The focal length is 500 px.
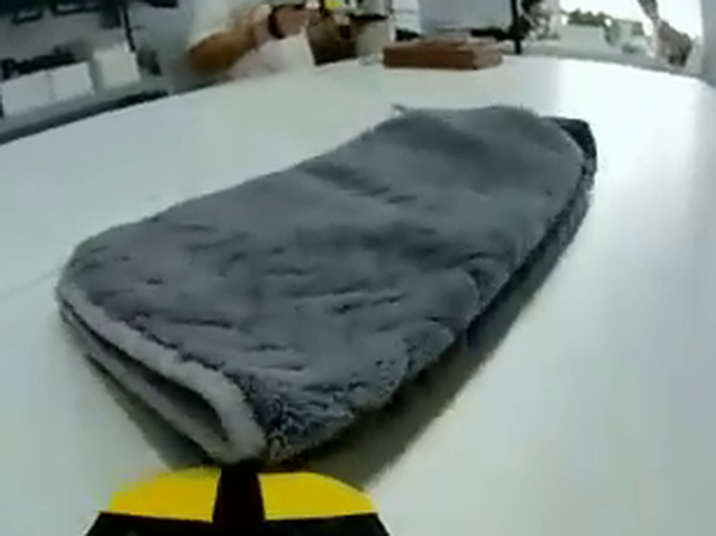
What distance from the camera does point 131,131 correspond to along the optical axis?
63.6 centimetres

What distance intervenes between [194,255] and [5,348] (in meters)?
0.10

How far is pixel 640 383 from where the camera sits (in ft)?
0.52

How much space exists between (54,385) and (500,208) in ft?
0.69

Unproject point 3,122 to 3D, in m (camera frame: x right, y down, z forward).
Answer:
(-1.447, -0.621, 1.603)

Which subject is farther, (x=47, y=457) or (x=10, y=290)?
(x=10, y=290)

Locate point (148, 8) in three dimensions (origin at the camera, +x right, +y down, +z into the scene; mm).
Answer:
(-1220, -1631, 2552)

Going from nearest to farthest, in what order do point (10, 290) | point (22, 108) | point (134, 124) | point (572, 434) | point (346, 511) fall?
point (346, 511) < point (572, 434) < point (10, 290) < point (134, 124) < point (22, 108)

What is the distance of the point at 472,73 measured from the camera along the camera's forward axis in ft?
3.53

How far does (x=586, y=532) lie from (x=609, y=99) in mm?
854

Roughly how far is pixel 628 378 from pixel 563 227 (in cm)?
11.5

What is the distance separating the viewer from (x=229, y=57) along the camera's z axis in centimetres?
123.0

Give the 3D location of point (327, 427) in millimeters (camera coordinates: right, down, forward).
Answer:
(-6, 39, 116)

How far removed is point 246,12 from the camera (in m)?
1.27

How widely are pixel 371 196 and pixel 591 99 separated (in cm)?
70.5

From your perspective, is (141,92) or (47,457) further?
(141,92)

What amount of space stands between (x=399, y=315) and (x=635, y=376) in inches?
3.82

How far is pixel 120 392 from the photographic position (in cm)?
15.9

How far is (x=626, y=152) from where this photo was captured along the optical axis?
0.44 m

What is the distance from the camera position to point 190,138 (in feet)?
1.81

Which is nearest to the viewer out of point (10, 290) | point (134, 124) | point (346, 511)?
point (346, 511)

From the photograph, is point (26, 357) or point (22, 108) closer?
point (26, 357)

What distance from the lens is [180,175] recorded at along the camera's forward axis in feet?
1.31
